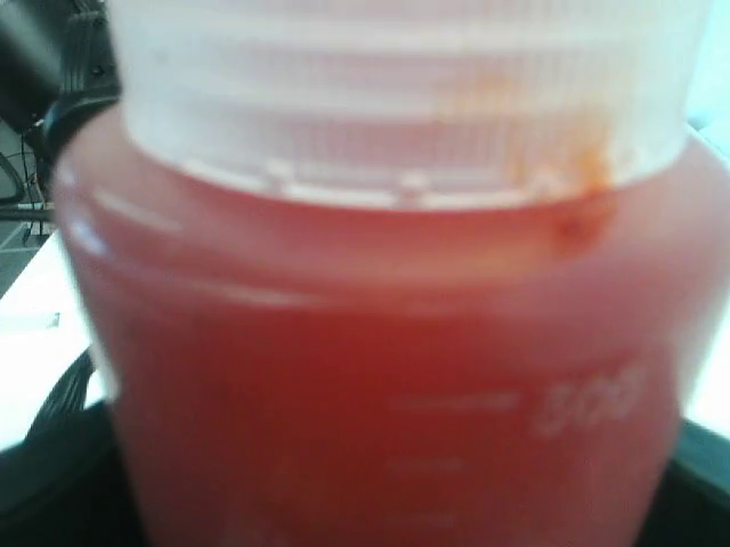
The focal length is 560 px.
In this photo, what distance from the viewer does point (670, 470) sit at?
6.9 centimetres

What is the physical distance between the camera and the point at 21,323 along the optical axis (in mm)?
445

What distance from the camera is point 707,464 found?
70 mm

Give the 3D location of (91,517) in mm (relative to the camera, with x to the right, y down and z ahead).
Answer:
(-31, 30, 65)

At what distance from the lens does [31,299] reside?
46.9 cm

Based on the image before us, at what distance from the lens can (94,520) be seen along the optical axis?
6.5cm

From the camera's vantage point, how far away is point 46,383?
391 millimetres

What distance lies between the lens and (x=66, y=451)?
0.073 metres

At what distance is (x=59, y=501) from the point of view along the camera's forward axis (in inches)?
2.39

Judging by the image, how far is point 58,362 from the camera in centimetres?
40.7
